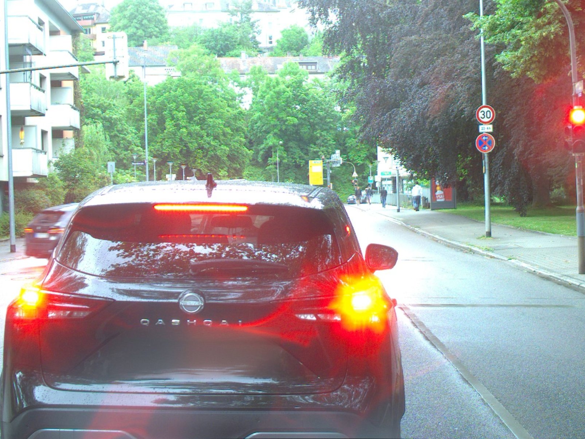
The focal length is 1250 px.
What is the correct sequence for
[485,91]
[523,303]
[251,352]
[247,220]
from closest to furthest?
[251,352]
[247,220]
[523,303]
[485,91]

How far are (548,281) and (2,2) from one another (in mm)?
34424

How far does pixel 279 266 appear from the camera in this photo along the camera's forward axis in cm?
513

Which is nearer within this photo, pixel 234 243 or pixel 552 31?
pixel 234 243

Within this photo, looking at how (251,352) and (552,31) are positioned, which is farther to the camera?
(552,31)

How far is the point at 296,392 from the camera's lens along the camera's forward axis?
513cm

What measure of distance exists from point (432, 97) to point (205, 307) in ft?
166

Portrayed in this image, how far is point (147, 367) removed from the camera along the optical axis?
5.14 m

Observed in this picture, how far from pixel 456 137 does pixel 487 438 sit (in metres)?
49.9

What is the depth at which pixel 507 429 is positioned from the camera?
27.4ft

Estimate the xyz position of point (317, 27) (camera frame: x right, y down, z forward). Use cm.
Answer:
(127, -973, 6386)

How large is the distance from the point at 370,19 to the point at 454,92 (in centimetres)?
1300

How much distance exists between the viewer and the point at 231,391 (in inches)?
201

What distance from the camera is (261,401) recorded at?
5.16 m

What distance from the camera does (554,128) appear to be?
52.1 meters

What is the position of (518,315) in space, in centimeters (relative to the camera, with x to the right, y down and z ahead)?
(299, 126, 1654)

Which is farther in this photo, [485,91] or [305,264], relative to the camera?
[485,91]

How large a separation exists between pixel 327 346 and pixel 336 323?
11 cm

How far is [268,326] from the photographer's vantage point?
506cm

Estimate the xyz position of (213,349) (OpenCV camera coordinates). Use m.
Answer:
(-0.32, 0.53, 5.16)

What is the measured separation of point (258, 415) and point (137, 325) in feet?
1.99

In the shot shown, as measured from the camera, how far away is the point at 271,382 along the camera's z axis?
16.9 feet

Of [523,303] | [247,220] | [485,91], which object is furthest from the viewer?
[485,91]
